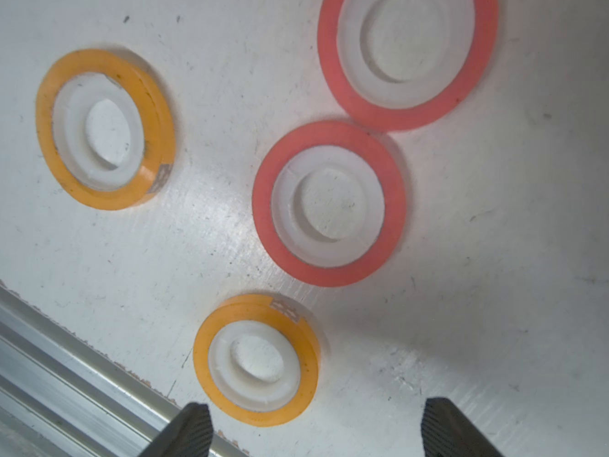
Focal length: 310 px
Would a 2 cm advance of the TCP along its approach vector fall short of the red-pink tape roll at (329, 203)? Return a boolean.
true
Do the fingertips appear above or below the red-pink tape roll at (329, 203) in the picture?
below
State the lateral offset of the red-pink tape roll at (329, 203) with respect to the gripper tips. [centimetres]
right 0.8 cm
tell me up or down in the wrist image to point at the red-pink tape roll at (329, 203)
up
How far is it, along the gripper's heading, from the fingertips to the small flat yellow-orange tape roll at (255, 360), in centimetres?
3.4 cm
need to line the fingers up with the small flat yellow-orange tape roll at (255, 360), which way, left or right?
left
